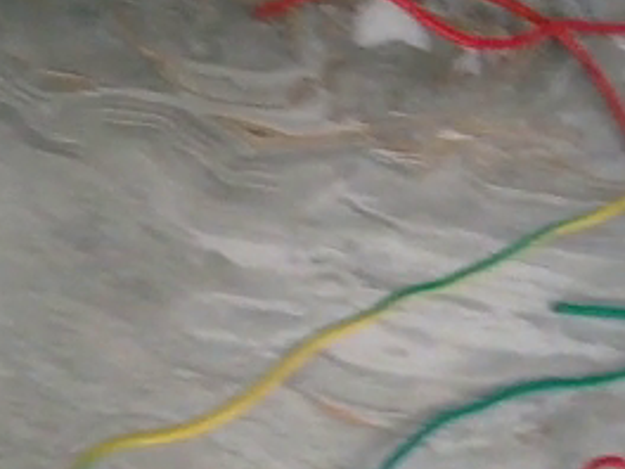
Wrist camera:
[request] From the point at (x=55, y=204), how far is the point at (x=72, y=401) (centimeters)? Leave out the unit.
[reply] 5.1
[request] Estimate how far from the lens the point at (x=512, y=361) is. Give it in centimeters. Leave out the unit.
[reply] 27.3
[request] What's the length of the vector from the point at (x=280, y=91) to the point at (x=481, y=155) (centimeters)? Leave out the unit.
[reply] 6.3
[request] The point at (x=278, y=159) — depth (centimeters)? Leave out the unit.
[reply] 25.8
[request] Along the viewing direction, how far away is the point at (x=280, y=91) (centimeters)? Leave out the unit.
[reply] 26.1
